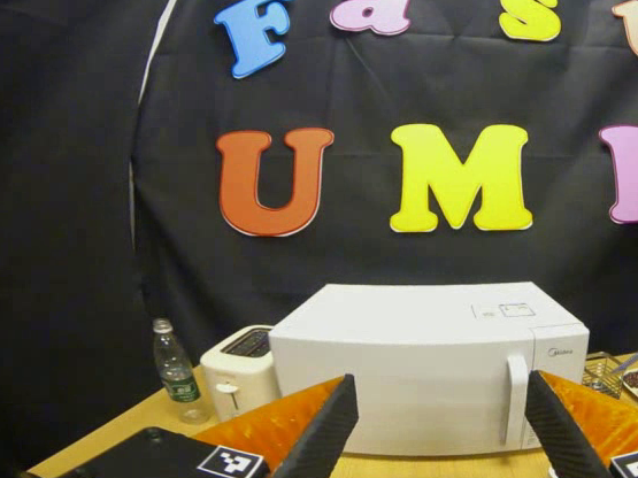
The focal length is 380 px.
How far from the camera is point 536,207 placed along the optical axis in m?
0.734

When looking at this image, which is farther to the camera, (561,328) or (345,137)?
(345,137)

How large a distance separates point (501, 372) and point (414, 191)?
54.3 cm

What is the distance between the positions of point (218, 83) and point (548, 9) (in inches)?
37.73

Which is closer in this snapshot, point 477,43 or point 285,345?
point 285,345

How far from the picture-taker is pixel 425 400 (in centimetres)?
39.2

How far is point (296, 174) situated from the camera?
2.859ft

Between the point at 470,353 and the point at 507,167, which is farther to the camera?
the point at 507,167

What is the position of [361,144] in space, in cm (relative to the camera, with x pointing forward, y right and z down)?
(83.9, 9.3, -25.2)

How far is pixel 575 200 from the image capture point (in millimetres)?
693

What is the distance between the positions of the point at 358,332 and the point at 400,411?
0.415ft

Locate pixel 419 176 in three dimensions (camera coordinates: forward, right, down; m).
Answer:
(0.809, 0.226, -0.164)

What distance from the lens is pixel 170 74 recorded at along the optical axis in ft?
3.005

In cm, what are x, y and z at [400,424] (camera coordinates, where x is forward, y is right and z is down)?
(40.8, 8.2, 27.0)

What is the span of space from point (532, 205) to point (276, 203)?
61.1cm

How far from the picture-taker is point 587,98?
0.666 meters

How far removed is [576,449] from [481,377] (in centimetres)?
33.8

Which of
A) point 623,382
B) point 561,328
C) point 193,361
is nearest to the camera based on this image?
point 561,328

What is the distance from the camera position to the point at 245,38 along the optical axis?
88.9 cm

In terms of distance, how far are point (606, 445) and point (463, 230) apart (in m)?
0.767

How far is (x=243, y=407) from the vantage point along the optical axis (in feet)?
1.646

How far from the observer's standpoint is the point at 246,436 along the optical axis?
0.108 metres

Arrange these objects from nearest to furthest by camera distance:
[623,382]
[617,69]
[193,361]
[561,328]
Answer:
1. [561,328]
2. [623,382]
3. [617,69]
4. [193,361]
